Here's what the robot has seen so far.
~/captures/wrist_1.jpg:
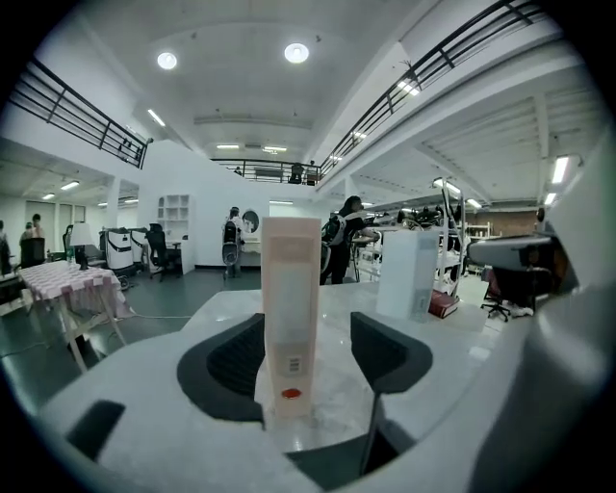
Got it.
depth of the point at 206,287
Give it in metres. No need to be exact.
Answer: Looks like 2.2 m.
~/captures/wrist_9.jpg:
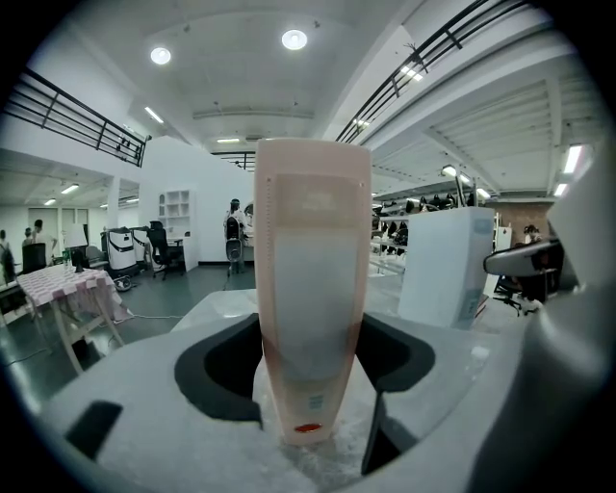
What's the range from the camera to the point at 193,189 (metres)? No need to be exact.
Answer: About 2.9 m from the camera.
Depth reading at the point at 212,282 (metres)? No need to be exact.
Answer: Maybe 2.3 m.
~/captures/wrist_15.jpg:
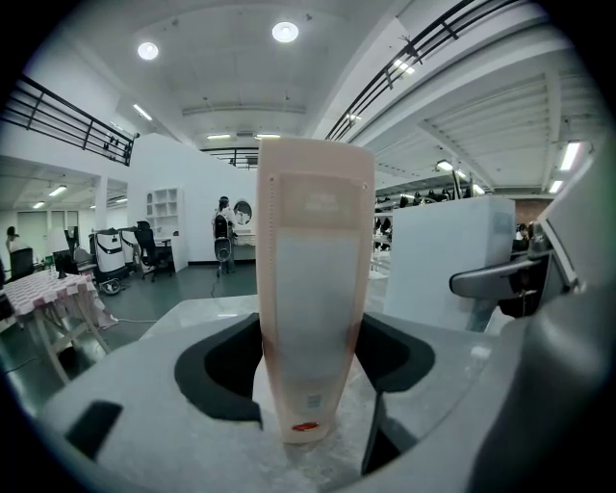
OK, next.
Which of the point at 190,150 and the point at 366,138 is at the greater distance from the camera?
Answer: The point at 190,150 is the more distant one.
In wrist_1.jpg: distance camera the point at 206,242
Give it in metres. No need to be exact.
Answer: Close to 3.2 m.
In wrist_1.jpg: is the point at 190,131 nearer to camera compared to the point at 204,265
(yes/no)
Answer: no
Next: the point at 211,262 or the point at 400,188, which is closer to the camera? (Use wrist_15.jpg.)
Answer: Pretty sure it's the point at 400,188.
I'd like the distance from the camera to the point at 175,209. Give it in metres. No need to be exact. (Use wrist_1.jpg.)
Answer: Around 2.8 m.
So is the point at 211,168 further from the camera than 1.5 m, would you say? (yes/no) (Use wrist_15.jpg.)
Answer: yes
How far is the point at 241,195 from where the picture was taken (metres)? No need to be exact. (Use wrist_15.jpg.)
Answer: Around 3.2 m.
